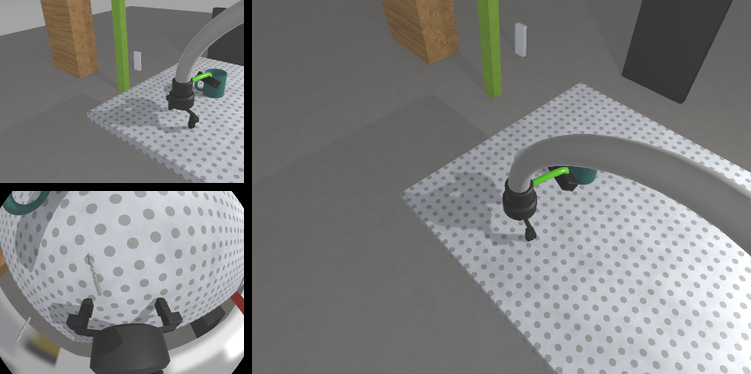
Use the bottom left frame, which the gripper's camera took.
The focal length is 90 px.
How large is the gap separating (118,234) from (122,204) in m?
0.031

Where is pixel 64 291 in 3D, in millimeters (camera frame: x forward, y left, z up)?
(118, 90, -15)

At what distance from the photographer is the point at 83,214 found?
6.5 centimetres

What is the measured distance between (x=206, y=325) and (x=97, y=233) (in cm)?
125.4

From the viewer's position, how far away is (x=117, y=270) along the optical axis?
0.328ft

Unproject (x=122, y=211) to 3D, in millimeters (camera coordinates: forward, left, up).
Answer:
(65, 0, 68)

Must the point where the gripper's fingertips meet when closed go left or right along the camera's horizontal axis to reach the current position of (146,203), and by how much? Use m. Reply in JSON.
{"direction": "right", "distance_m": 0.020}

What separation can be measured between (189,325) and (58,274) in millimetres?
2378

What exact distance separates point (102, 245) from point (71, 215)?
5.0cm

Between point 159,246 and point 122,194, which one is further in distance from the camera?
point 159,246

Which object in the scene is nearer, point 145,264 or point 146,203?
point 146,203

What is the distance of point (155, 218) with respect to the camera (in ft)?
0.224

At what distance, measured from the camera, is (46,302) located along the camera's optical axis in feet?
0.444

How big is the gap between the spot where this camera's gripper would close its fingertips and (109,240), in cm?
8.2

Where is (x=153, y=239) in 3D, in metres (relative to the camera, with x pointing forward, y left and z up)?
(0.080, -0.032, 0.044)

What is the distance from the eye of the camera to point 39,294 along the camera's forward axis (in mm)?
124

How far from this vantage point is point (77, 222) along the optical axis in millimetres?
69

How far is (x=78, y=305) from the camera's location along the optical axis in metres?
0.133

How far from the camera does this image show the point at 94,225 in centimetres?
7.3

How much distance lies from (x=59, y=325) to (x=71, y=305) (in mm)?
129

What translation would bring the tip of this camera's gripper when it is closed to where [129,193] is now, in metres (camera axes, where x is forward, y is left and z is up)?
(-0.067, -0.003, 0.114)

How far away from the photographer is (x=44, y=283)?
110 mm

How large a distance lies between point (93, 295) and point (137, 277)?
0.064 m

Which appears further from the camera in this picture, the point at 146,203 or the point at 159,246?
the point at 159,246
